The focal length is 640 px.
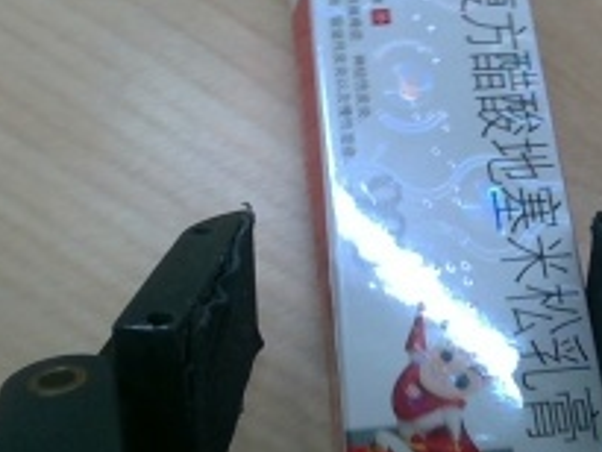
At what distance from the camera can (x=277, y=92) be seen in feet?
0.439

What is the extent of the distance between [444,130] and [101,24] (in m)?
0.084

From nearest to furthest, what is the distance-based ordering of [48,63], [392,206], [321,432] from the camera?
[392,206]
[321,432]
[48,63]

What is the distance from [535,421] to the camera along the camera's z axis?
79mm

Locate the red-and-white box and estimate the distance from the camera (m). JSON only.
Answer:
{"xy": [450, 230], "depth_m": 0.092}

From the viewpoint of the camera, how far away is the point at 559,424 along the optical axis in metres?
0.079

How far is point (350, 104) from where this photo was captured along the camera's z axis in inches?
3.64

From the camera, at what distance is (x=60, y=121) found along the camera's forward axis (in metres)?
0.133

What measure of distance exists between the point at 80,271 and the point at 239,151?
38 mm

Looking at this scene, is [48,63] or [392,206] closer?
[392,206]

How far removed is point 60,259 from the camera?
0.125 m

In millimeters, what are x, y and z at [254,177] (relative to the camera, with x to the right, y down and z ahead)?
(-9, -10, 129)

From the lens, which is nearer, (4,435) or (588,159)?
(4,435)

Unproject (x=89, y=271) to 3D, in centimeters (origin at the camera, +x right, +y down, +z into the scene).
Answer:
(-3.9, 0.8, 12.5)

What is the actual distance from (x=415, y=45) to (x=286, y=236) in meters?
0.045

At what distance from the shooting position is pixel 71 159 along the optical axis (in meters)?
0.131

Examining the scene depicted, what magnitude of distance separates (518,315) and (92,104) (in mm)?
94

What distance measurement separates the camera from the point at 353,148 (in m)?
0.090
